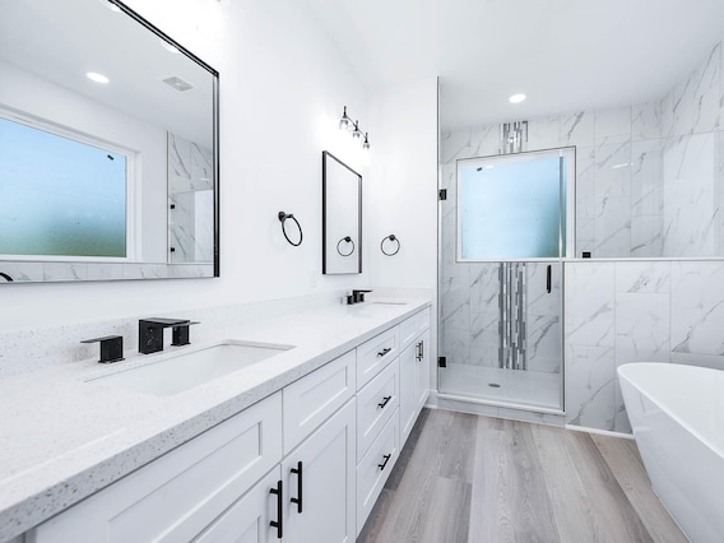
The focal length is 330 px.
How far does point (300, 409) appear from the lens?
35.2 inches

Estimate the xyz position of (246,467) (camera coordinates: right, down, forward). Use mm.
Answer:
(-244, 416, 705)

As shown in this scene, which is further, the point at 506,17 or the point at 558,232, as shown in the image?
the point at 558,232

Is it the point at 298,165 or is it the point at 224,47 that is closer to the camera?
the point at 224,47

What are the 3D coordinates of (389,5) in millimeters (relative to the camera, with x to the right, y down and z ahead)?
(174, -1648, 2020)

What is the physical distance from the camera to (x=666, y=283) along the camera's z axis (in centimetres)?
217

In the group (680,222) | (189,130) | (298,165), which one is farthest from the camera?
(680,222)

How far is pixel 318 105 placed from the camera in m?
2.16

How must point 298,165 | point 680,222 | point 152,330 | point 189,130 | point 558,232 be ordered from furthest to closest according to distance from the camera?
1. point 558,232
2. point 680,222
3. point 298,165
4. point 189,130
5. point 152,330

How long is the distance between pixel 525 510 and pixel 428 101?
2.89m

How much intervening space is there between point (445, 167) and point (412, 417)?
84.7 inches

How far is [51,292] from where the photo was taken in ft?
2.96

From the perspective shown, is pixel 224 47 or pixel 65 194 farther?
pixel 224 47

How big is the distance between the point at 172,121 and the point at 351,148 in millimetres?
1583

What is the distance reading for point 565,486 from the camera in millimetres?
1724

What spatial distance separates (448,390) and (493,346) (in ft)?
3.39

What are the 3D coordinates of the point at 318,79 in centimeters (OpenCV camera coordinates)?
(-28, -126, 216)

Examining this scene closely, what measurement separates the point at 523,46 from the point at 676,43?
1.10 m

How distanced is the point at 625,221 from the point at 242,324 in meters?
2.99

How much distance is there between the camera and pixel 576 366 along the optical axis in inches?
93.8

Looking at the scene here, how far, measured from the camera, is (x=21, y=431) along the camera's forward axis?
20.8 inches

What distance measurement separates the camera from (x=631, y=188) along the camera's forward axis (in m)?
2.62

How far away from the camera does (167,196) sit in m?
1.19
